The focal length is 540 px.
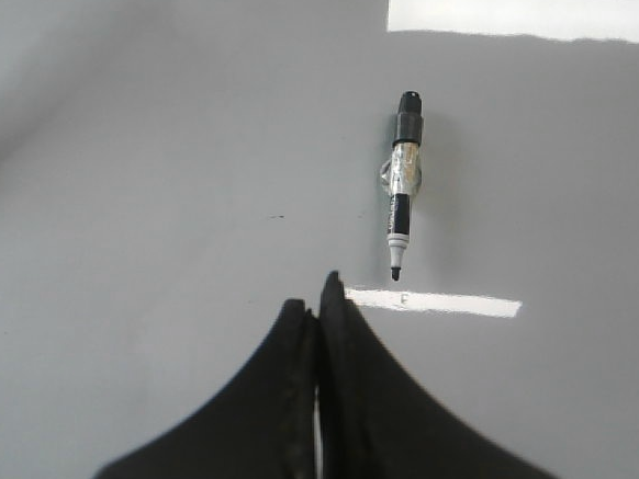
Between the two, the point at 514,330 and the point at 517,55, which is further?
the point at 517,55

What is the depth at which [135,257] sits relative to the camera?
0.375 m

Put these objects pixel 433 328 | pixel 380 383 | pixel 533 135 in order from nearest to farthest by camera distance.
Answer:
1. pixel 380 383
2. pixel 433 328
3. pixel 533 135

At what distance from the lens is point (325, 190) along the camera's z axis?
38.8cm

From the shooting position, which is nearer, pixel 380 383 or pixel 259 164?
pixel 380 383

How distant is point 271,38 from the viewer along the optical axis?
1.339 ft

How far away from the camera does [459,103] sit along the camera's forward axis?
403 mm

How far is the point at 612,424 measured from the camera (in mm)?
364

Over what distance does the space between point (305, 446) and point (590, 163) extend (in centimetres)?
39.1

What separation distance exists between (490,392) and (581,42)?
0.903ft

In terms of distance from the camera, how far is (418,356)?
369 mm

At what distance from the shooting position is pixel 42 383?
1.176 ft

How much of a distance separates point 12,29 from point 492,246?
390mm

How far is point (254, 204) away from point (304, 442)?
0.321 meters

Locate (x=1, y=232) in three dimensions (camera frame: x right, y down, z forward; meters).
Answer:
(-0.219, -0.005, 0.375)

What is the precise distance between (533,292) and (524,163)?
9.4cm

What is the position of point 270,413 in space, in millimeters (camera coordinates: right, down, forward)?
(-7, 24, 74)

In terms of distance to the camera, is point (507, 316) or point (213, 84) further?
point (213, 84)

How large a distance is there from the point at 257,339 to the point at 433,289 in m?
0.126

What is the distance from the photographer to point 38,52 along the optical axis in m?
0.400

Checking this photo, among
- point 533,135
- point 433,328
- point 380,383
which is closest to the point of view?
point 380,383

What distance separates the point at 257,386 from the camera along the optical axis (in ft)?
0.276

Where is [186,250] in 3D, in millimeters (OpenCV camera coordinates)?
(-93, 8, 377)
